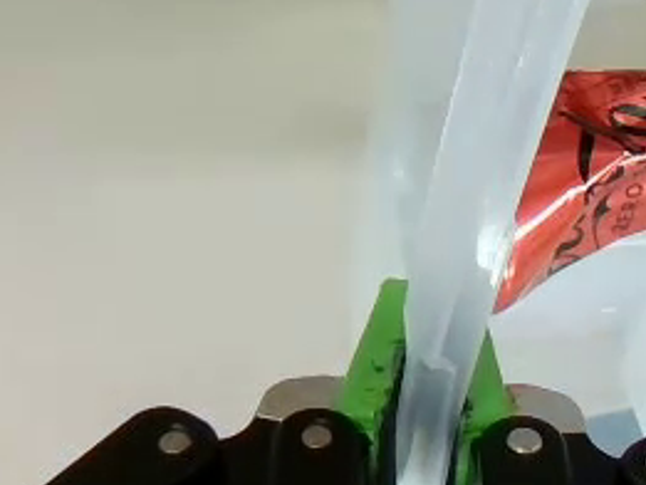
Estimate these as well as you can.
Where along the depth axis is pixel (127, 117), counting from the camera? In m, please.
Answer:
0.344 metres
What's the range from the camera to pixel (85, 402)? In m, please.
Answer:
0.444 metres
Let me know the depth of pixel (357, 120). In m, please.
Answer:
0.370 metres
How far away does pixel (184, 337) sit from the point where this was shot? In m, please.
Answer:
0.430 metres
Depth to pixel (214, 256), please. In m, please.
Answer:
0.400 metres
